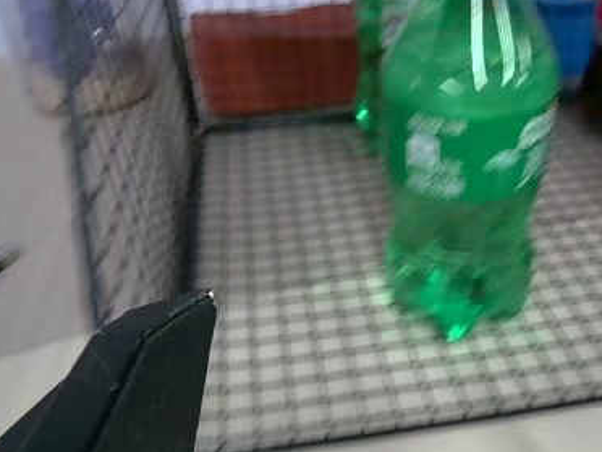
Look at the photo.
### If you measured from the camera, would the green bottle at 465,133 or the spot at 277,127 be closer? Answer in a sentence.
Pretty sure it's the green bottle at 465,133.

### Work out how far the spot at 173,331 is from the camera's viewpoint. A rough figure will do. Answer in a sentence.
It's 3 inches away.

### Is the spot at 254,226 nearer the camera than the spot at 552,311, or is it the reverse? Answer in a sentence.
The closer one is the spot at 552,311.

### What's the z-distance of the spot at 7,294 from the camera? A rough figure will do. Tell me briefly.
13 inches, roughly.

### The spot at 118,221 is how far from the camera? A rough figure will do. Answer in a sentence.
I'd estimate 10 inches.

